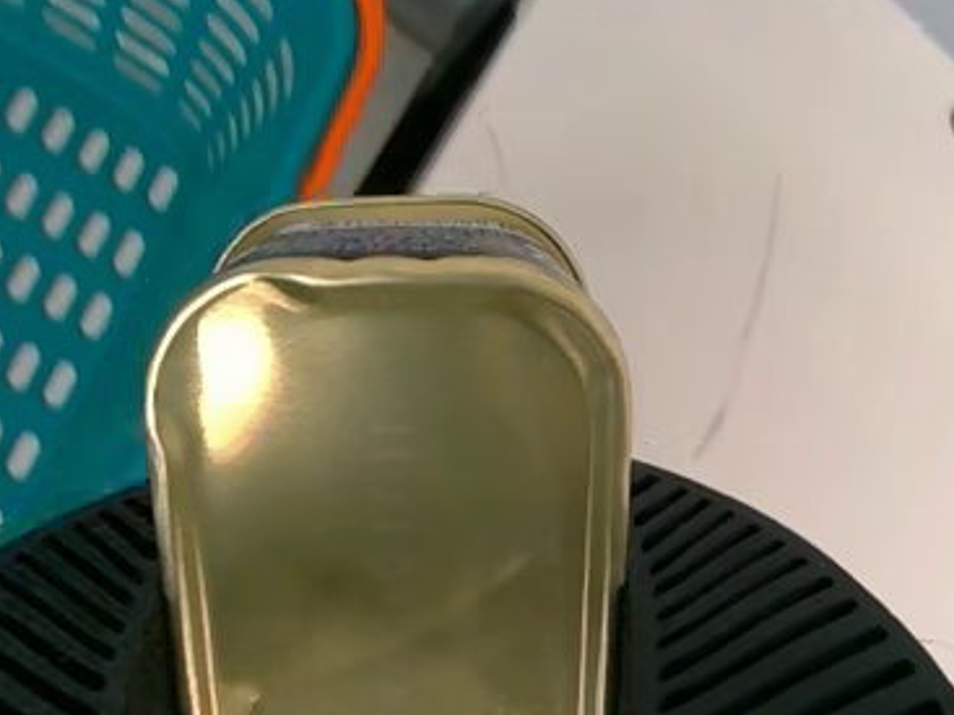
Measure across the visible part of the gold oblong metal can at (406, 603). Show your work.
True span: about 4.6 cm
Opposite edges: (172, 610), (614, 597)
Apparent span = sqrt((614 - 172)^2 + (610 - 597)^2) = 442 px
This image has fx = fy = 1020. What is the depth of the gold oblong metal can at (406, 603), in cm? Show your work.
Distance = focal length * true span / apparent span = 1020 * 4.6 / 442 = 10.6 cm
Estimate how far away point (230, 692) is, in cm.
10.9
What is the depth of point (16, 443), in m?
0.464
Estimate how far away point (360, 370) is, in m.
0.098
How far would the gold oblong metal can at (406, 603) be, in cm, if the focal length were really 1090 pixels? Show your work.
Distance = focal length * true span / apparent span = 1090 * 4.6 / 442 = 11.3 cm
